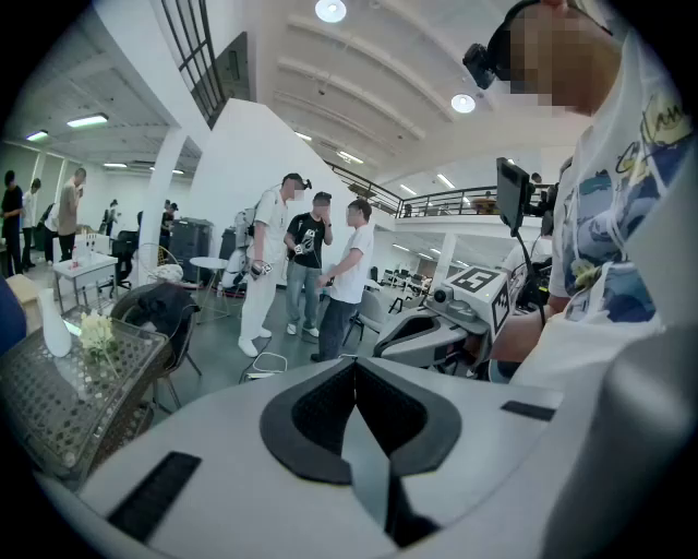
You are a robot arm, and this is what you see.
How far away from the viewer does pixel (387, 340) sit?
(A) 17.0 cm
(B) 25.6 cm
(A)
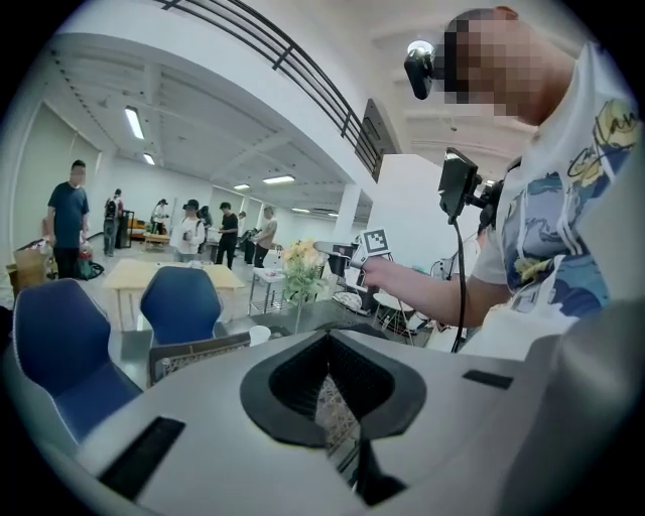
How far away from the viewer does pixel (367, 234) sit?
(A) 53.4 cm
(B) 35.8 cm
(B)
